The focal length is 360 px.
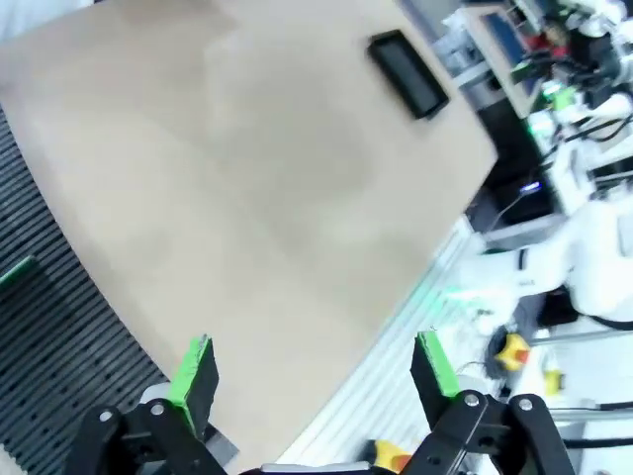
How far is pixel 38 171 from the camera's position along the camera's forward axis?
0.275 metres

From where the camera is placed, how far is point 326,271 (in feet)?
1.467

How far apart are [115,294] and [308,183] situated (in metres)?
0.271

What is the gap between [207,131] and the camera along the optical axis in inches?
15.49

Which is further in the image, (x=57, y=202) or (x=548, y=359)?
(x=548, y=359)

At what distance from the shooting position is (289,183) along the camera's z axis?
0.444 m

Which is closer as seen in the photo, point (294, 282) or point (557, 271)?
point (294, 282)

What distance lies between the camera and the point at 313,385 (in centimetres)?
39.7

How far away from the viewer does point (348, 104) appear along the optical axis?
53.9 cm

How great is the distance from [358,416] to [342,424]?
3.8 cm

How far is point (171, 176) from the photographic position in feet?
1.177

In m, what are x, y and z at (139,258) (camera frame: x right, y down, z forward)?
(-0.172, 0.016, 0.323)

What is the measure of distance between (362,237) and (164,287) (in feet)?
0.893

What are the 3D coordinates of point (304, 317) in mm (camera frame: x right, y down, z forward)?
(-14, 87, 414)

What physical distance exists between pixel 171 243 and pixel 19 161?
18.1 cm

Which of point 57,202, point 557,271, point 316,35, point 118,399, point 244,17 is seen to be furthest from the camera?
point 557,271

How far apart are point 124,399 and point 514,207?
8.112 feet

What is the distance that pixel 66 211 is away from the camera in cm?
28.8

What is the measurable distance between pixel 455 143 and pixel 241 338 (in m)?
0.590

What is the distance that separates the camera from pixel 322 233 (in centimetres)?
45.6

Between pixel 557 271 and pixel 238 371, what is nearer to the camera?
pixel 238 371

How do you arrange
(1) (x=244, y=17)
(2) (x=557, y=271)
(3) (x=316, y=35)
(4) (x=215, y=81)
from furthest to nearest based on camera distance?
(2) (x=557, y=271), (3) (x=316, y=35), (1) (x=244, y=17), (4) (x=215, y=81)

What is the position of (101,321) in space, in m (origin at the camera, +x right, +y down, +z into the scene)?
(-0.188, 0.068, 0.270)
